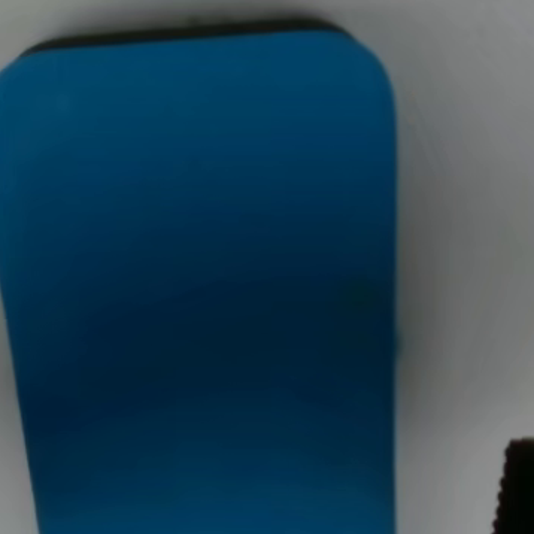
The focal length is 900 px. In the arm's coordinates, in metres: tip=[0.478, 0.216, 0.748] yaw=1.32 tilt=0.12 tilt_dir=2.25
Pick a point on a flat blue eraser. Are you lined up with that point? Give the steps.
Flat blue eraser: at (191, 291)
Going straight down, the gripper lands at: (202, 443)
Offset right in the picture ≈ -0.002 m
Offset up in the picture ≈ 0.024 m
Picture right, in the arm's axes = (cos(yaw), sin(yaw)) = (cos(1.32), sin(1.32)) = (0.248, 0.969)
Picture up, in the arm's axes = (-sin(yaw), cos(yaw)) = (-0.969, 0.248)
Move = offset right · picture right + offset up · picture up = -0.002 · (0.248, 0.969) + 0.024 · (-0.969, 0.248) = (-0.024, 0.004) m
New position = tip + move = (0.478, 0.216) + (-0.024, 0.004) = (0.454, 0.220) m
Distance to move = √((-0.024)² + 0.004²) = 0.024 m
Lined up (within 0.02 m)? 0.024 ≥ 0.02, so no
